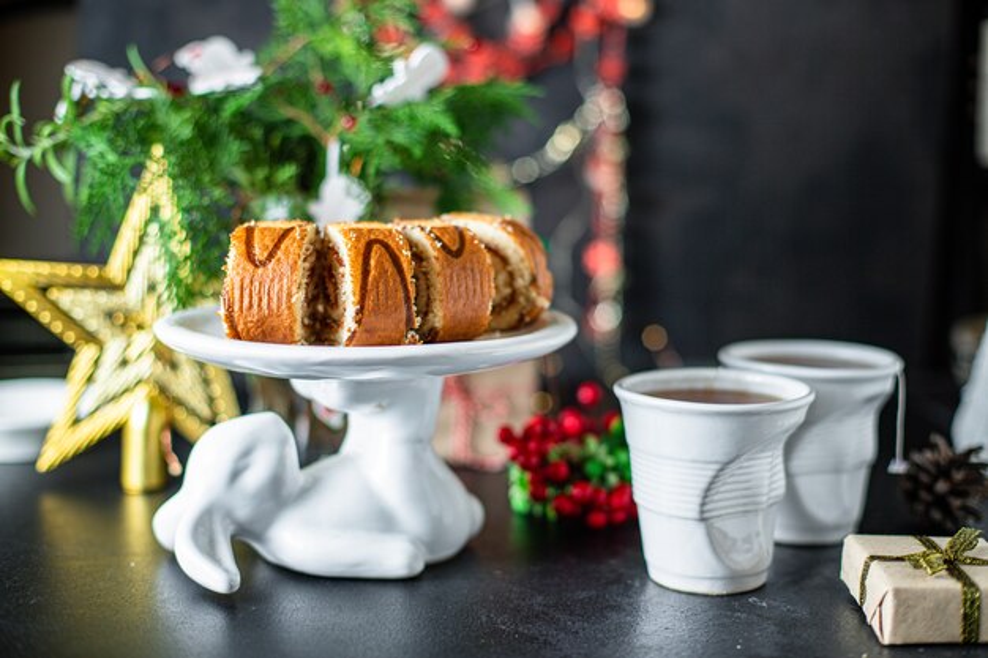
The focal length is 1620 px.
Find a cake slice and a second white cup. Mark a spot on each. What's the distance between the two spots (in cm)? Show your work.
Cake slice: pixel (449, 280), depth ≈ 71.9 cm
Second white cup: pixel (826, 429), depth ≈ 77.0 cm
Difference across the image ≈ 19.2 cm
Depth difference = 77.0 − 71.9 = 5.1 cm
Total distance = √(difference across the image² + depth difference²) = √(19.2² + 5.1²) = 19.9 cm
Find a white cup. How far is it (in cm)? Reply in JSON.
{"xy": [709, 474], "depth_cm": 69.5}
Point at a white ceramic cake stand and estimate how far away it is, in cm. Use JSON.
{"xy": [340, 488], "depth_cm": 74.2}
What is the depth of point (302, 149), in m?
0.894
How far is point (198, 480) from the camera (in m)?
0.709
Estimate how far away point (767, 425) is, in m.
0.694
